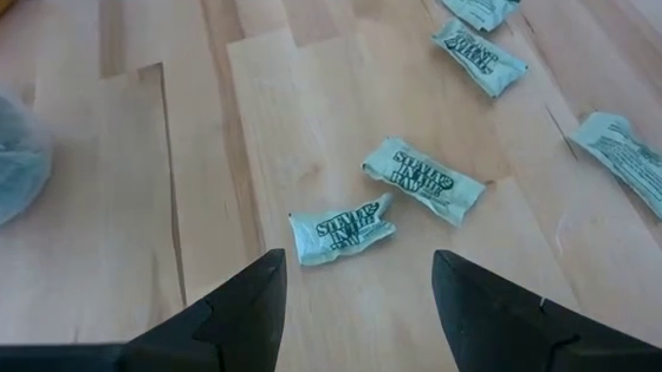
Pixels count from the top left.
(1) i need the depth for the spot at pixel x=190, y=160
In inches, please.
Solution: 8.6 in from the camera.
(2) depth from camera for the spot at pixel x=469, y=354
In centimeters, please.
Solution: Maybe 8.3 cm.
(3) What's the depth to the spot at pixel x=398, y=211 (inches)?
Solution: The camera is 7.6 in from the spot at pixel x=398, y=211.
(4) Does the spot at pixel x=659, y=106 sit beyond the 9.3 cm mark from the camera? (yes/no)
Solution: Yes
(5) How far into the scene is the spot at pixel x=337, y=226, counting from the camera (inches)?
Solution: I'd estimate 7.1 in.
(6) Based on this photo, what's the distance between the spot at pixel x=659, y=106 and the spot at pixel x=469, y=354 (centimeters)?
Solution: Looks like 20.4 cm.
